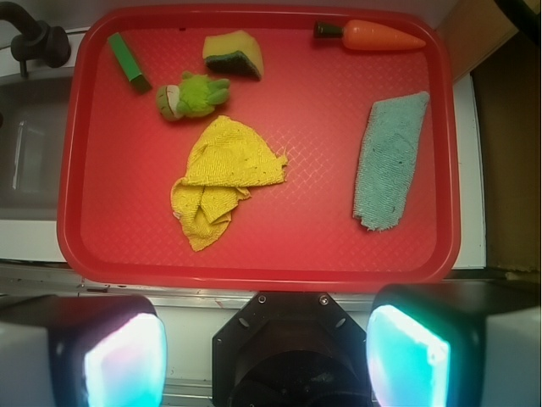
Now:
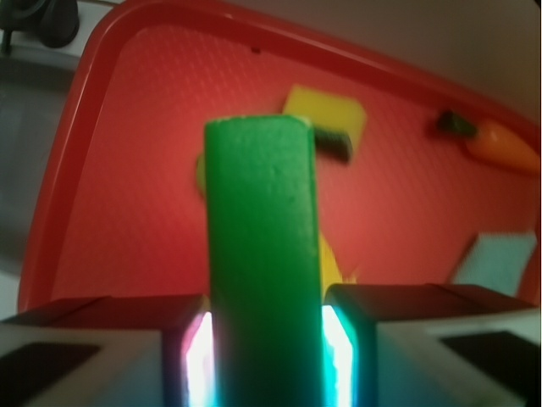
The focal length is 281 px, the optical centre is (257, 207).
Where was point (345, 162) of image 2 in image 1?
[256, 79]
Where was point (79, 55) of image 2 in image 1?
[73, 65]
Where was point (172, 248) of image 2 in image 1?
[155, 165]
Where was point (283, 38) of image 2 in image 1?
[195, 15]
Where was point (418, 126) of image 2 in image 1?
[305, 43]
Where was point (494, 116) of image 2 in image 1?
[358, 18]
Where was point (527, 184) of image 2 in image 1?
[409, 59]
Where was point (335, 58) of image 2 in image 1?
[232, 17]
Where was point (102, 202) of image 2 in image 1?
[105, 148]
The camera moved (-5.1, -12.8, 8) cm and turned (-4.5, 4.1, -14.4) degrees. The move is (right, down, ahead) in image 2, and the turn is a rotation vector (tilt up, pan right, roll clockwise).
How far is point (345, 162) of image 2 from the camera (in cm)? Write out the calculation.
Match in image 1: (256, 79)
Lens distortion: small
Without the rotation = (256, 79) rotated by (4.5, -4.1, 14.4) degrees = (272, 53)
Shift in y = 53 - 162 = -109 px
Pixels from centre = 53 - 207 = -154 px
Depth = (focal length * move down - pixels from centre * move ahead) / shift = (281 * (-12.8) - (-154) * 8) / (-109) = (-3596.8 - (-1232)) / (-109) = -2364.8 / (-109) = 21.7 cm
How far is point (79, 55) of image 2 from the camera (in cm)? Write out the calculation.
Match in image 1: (73, 65)
Lens distortion: too large to triangulate
Estimated depth: about 20.5 cm
